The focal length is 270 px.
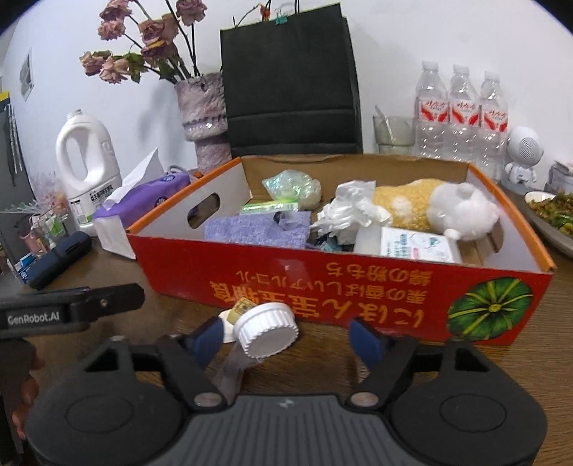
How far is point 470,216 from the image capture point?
0.186m

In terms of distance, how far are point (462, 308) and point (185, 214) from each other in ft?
0.890

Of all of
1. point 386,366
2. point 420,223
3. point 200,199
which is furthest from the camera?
point 200,199

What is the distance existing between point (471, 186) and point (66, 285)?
50.7cm

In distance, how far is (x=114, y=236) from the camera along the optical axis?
11.95 inches

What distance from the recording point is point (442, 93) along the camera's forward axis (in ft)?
1.177

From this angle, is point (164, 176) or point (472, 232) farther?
point (164, 176)

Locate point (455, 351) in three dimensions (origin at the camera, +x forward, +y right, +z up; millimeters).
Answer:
(72, 56, -31)

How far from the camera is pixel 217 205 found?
1.115ft

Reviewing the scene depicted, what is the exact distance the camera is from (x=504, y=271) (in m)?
0.111

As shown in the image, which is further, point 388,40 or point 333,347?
point 388,40

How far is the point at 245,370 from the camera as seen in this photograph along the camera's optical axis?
0.169 metres

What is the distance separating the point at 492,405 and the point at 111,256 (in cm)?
43.2

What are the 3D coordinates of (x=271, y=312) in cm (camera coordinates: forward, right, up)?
(16.1, -0.9, -3.3)

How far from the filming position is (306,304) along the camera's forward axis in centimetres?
17.8

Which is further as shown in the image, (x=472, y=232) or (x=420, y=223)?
(x=420, y=223)

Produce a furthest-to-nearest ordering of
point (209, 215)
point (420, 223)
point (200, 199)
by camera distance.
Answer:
point (209, 215), point (200, 199), point (420, 223)

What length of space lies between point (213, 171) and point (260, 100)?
22.3cm

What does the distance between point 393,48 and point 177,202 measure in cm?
49.3

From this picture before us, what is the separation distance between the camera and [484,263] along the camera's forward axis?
0.213 m

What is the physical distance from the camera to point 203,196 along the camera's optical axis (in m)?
0.306

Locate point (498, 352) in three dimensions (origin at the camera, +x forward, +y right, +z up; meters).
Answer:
(0.140, 0.154, -0.068)

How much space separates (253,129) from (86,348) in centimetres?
46.0
